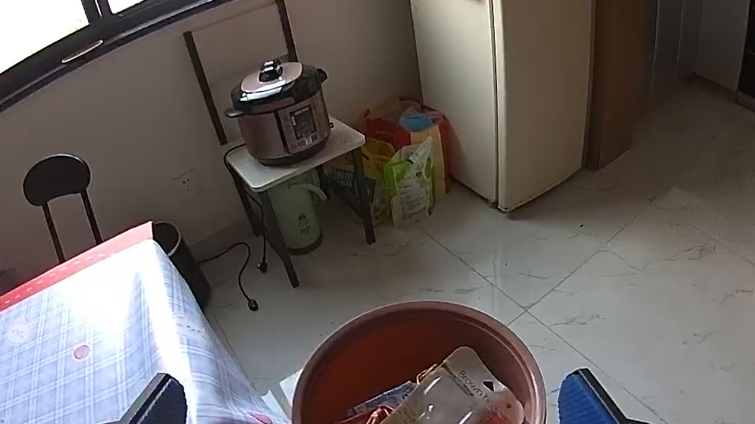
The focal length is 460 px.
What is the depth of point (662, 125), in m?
2.011
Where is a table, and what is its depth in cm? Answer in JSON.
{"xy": [18, 397], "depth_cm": 47.2}
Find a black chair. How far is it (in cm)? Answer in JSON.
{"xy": [56, 177], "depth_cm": 100.3}
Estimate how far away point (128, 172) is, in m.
1.432
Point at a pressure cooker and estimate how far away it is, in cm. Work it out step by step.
Location: (285, 115)
Opposite edges: (230, 117), (326, 107)
Apparent span = √((326 - 230)² + (117 - 107)²) = 97 px
Real span ≈ 28.5 cm
Distance = focal length · real span / apparent span = 460 · 28.5 / 97 = 135.2 cm
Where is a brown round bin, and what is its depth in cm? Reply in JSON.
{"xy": [420, 419], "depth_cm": 42.4}
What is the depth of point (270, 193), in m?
1.493
